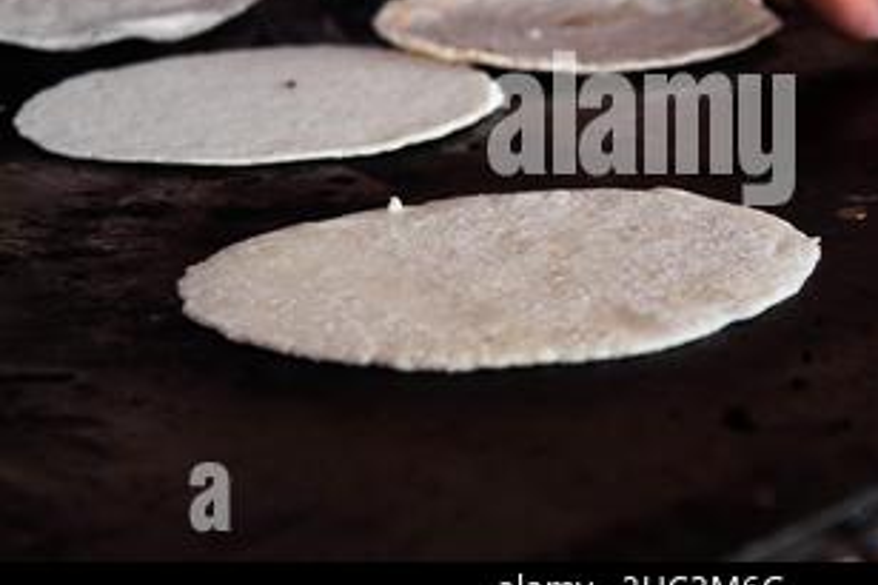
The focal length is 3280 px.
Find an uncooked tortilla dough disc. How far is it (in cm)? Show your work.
Pixel: (500, 281)
Edge pixels: (186, 298), (813, 258)
Size in the image = sqrt((813 - 186)**2 + (298 - 258)**2) = 628 px
Physical size ~ 15.0 cm
Distance = focal length * physical size / size in the image = 3280 * 15.0 / 628 = 78.3 cm
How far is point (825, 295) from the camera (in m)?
0.78
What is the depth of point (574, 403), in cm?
72.2
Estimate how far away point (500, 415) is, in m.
0.72
